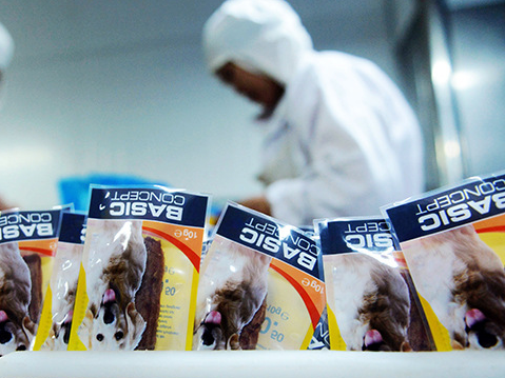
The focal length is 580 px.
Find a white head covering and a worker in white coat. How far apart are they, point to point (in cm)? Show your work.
White head covering: at (256, 36), depth ≈ 124.1 cm
Worker in white coat: at (313, 116), depth ≈ 118.1 cm
Gap in the image plane ≈ 21.1 cm
Depth gap = 124.1 − 118.1 = 6.0 cm
Total distance = √(gap in the image plane² + depth gap²) = √(21.1² + 6.0²) = 21.9 cm
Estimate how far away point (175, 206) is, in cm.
57.9
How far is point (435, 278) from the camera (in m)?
0.54
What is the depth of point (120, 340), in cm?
55.4
